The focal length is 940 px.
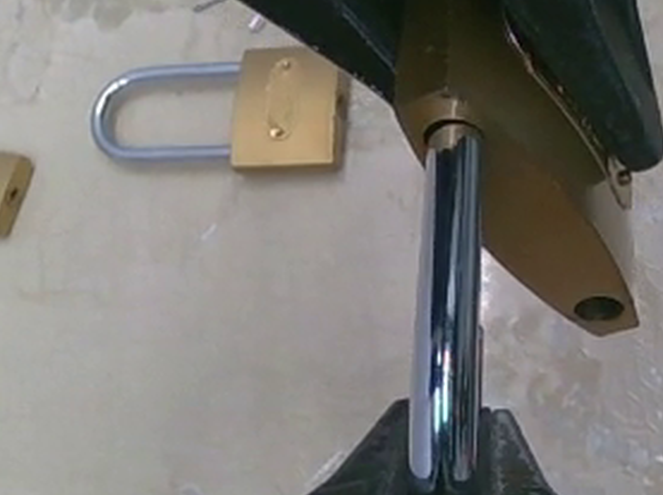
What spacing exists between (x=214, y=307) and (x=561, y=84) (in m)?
0.272

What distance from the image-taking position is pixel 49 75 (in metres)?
0.465

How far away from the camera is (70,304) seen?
41.6cm

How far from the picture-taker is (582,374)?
0.340 m

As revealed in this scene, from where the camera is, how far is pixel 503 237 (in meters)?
0.145

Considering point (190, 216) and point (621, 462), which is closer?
point (621, 462)

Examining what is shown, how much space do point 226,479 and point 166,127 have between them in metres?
0.160

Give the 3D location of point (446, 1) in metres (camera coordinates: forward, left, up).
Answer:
(0.132, -0.016, 0.035)

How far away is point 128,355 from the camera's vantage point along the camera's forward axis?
400 millimetres

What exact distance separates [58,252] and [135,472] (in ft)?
0.346

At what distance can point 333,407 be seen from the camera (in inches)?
14.36

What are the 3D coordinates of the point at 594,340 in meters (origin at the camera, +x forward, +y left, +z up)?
(0.342, -0.099, -0.035)

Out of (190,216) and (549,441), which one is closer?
(549,441)

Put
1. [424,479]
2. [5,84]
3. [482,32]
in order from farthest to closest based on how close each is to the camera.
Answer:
[5,84], [482,32], [424,479]

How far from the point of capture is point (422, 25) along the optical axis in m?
0.133

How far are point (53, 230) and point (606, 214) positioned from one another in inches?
12.90

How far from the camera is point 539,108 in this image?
5.34 inches

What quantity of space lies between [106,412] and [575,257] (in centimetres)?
28.4

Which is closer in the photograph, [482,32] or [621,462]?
[482,32]

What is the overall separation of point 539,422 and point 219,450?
125 mm

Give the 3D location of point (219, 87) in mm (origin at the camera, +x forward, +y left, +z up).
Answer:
(435, 48, 71)

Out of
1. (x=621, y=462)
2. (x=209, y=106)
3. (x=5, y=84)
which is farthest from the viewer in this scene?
(x=5, y=84)

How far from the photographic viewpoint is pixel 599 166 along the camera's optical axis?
0.150 meters
